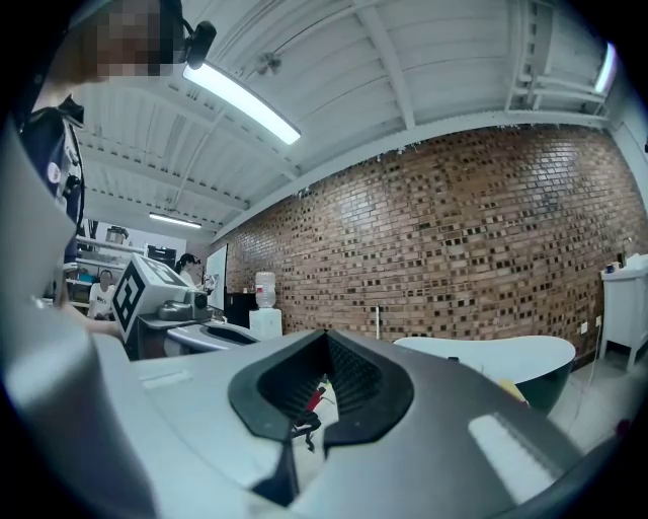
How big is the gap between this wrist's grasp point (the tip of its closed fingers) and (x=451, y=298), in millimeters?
1319

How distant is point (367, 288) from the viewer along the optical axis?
1359mm

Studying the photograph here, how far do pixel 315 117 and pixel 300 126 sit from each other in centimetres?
21.7

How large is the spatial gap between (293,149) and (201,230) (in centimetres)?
350.0

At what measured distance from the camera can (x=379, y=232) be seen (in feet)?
4.493

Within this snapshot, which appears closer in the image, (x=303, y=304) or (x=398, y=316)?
(x=398, y=316)

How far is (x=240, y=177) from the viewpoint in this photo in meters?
2.194

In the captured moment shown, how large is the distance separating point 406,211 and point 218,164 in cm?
263.3

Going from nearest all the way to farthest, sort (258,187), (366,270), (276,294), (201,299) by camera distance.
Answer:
1. (201,299)
2. (366,270)
3. (276,294)
4. (258,187)

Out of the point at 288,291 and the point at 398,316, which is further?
the point at 288,291

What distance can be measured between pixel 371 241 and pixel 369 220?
0.709 ft

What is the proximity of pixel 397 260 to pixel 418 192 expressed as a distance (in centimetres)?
65.4

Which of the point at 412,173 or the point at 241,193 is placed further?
the point at 241,193

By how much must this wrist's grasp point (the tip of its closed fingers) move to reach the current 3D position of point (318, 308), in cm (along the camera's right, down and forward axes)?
(-9.8, 54.4, 151.3)

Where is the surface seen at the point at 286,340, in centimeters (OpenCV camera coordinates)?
(-2.7, 5.6, 8.9)

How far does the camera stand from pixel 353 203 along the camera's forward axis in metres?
1.557

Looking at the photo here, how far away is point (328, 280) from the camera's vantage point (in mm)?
1598

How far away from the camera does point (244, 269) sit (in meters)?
2.598

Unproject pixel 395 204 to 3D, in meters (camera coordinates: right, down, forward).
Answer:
(0.628, -0.467, 1.314)

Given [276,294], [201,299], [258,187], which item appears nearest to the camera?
[201,299]

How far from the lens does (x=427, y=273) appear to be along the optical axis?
1095 mm

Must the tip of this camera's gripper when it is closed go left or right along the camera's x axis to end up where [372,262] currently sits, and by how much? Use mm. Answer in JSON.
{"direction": "right", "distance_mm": 414}

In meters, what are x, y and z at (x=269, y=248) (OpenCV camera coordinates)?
(-0.884, -0.085, 2.230)

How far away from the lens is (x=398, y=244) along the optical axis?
4.131ft

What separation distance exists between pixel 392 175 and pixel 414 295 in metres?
1.147

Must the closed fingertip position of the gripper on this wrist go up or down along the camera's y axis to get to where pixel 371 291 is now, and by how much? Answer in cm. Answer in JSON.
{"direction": "down", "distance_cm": 28.3}

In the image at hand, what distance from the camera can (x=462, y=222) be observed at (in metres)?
0.982
